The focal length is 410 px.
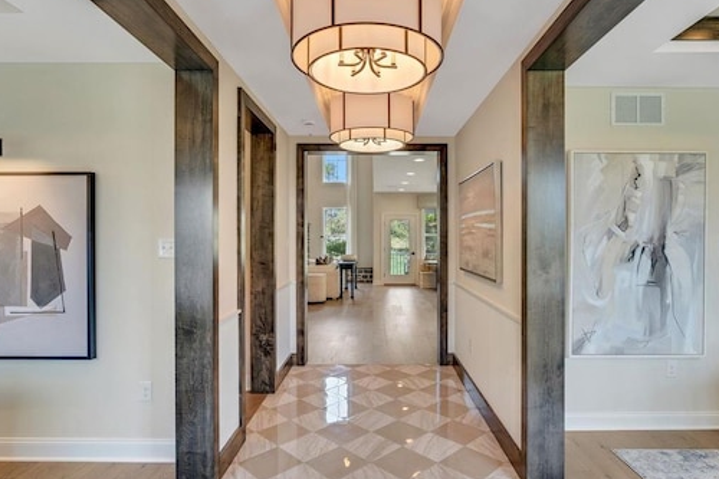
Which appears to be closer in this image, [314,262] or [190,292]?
[190,292]

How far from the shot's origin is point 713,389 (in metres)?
2.96

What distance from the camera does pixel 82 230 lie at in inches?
102

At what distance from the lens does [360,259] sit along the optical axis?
12.9m

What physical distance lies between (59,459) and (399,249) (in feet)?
34.3

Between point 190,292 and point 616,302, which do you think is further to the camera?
point 616,302

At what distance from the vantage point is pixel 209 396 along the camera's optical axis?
233 centimetres

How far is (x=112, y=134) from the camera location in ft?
8.62

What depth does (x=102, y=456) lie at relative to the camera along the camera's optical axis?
263 cm

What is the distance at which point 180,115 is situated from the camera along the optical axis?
233cm

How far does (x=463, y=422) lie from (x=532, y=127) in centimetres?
220

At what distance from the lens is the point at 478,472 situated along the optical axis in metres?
2.45

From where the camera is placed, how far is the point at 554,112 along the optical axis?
229 centimetres

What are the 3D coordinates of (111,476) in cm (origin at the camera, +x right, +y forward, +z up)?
(-145, 247, -139)

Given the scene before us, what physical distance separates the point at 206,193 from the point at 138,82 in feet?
3.05

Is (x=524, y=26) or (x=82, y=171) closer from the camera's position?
(x=524, y=26)

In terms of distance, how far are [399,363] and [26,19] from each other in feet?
13.6

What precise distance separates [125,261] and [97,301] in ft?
1.00

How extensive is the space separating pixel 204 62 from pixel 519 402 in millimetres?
2637

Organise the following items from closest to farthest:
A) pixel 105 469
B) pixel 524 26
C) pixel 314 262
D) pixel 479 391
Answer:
1. pixel 524 26
2. pixel 105 469
3. pixel 479 391
4. pixel 314 262

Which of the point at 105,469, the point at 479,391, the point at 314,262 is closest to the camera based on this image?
the point at 105,469

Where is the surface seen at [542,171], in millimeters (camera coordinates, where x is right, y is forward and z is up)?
(1037, 2301, 380)

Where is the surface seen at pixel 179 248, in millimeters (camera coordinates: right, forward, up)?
(-996, 2327, -49)
